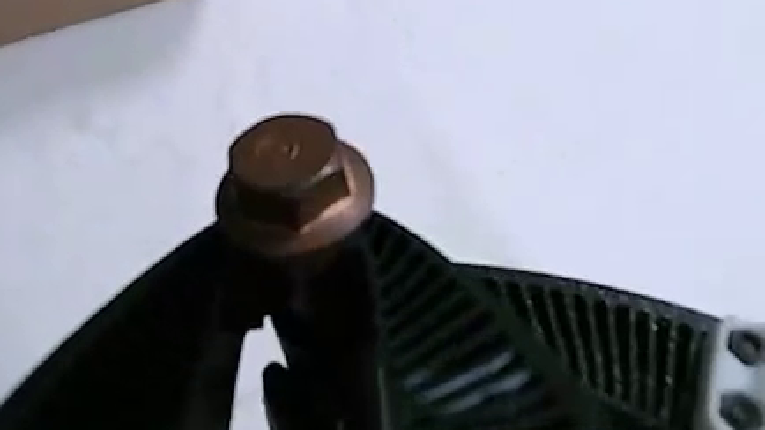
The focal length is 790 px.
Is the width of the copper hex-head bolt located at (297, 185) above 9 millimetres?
yes
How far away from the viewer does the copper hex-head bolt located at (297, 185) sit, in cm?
around 11.1 centimetres
